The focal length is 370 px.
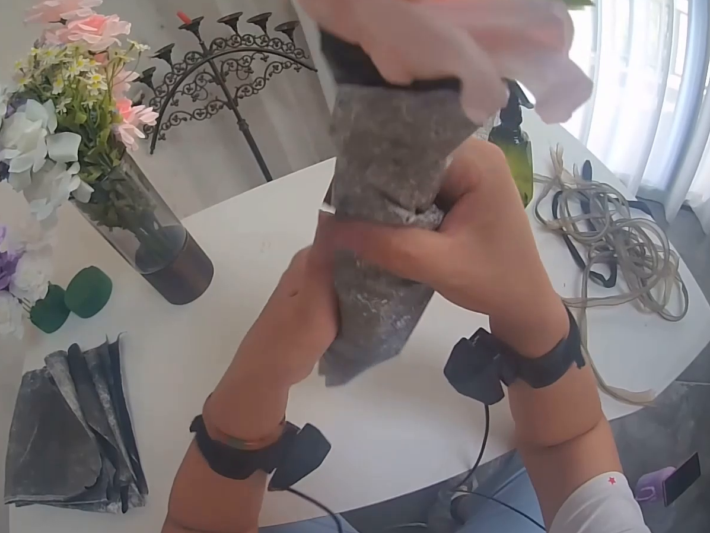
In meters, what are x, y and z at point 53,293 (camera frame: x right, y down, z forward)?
(-0.570, 0.050, 0.522)

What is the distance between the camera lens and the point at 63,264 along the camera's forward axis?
1.832 ft

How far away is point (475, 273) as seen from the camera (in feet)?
0.49

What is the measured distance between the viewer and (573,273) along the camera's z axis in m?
0.43

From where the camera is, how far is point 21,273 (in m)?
0.40

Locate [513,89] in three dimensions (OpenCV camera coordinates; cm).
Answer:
(20.7, -20.9, 37.9)

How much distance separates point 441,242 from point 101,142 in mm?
352

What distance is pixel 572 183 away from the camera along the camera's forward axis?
1.644 feet

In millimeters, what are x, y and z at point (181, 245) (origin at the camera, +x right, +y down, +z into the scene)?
(-241, -31, 470)

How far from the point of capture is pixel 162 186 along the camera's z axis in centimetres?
105.4

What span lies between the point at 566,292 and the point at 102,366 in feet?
2.20

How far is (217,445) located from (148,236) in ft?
1.14

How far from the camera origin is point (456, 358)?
0.23m

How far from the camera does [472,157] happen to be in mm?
136

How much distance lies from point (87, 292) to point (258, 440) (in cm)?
52.6

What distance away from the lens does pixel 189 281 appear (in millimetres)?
490
